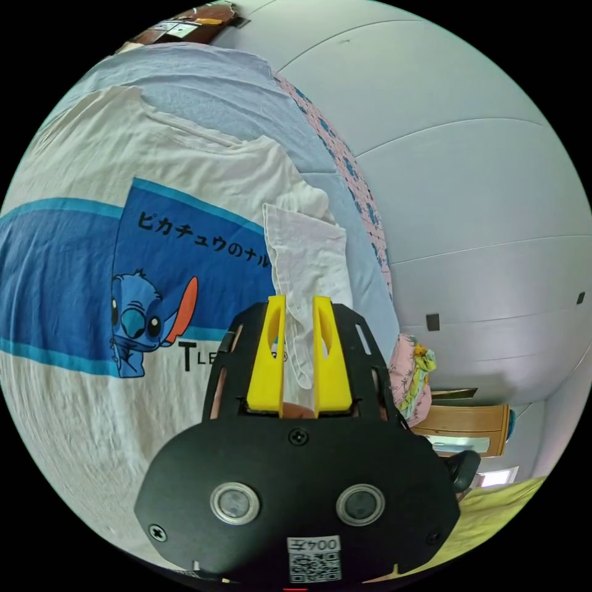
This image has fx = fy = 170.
* **the spot at pixel (x=163, y=287) observed depth:** 0.149m.
* **camera-to-spot at pixel (x=367, y=354) distance:** 0.080m.
* **direct distance the spot at pixel (x=367, y=354)–the spot at pixel (x=232, y=298):** 0.179m.
* **nearer to lens (the spot at pixel (x=240, y=235) / the spot at pixel (x=408, y=282)):** The spot at pixel (x=240, y=235).
